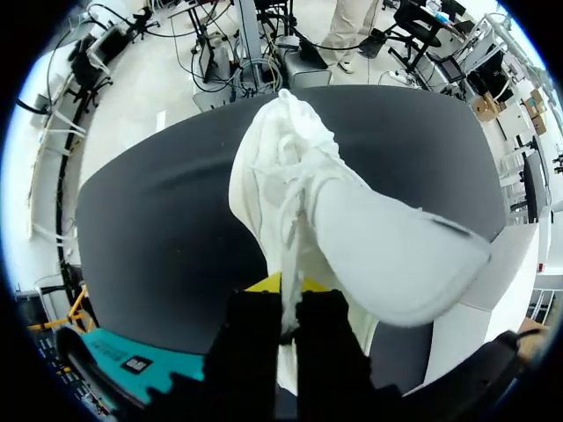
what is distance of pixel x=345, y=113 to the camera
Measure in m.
0.265
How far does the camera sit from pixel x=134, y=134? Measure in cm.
108.7
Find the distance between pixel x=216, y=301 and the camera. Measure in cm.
22.9
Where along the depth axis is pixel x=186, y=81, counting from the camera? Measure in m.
1.127
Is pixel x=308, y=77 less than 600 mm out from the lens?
no
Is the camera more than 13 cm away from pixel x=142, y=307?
yes
